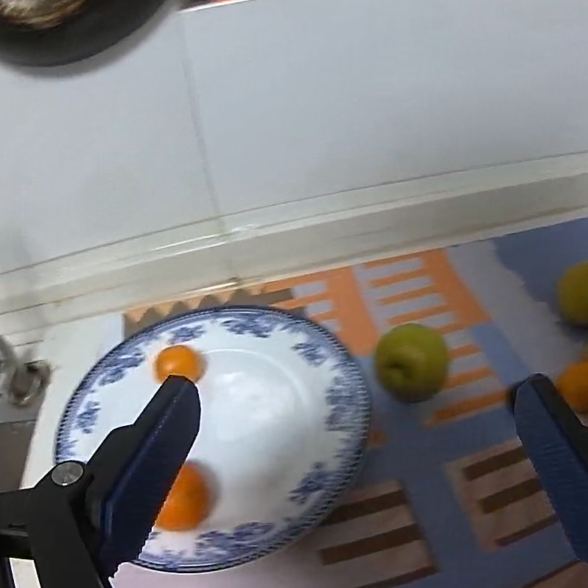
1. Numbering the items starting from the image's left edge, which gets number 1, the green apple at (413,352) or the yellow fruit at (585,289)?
the green apple
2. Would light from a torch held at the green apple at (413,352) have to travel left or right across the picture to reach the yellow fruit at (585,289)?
right
